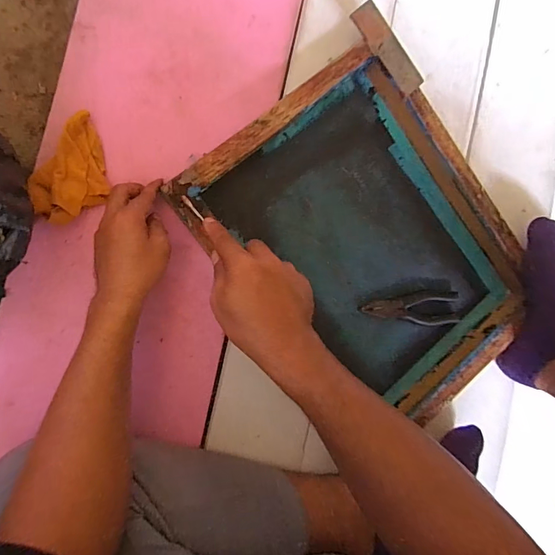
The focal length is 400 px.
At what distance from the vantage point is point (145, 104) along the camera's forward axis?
462 millimetres

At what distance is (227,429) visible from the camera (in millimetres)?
542

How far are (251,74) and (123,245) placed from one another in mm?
280

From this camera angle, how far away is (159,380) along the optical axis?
1.629 ft

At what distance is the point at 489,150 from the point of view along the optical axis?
2.044 ft

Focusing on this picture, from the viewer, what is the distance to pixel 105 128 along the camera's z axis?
1.460 ft

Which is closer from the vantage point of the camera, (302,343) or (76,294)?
(302,343)

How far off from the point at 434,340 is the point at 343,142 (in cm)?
29.6

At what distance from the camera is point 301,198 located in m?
0.549

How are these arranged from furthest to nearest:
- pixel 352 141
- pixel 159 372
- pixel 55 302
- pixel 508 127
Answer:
pixel 508 127 → pixel 352 141 → pixel 159 372 → pixel 55 302

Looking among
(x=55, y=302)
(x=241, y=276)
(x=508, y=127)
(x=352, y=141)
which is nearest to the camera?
(x=241, y=276)

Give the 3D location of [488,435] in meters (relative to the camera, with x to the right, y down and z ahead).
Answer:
(0.280, 0.210, 0.636)

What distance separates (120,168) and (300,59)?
10.88 inches

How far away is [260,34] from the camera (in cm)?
49.3

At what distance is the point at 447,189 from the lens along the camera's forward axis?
58.3 cm

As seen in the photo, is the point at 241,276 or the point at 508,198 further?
the point at 508,198

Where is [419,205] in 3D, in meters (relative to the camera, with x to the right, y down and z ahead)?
(0.193, -0.106, 0.596)

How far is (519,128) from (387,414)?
49.4 cm

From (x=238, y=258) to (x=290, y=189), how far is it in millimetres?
203

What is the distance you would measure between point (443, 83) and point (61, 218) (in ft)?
1.793

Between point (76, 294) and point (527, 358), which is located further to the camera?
point (527, 358)

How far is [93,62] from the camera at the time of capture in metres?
0.430

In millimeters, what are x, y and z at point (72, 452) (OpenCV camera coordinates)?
(-173, 145, 333)
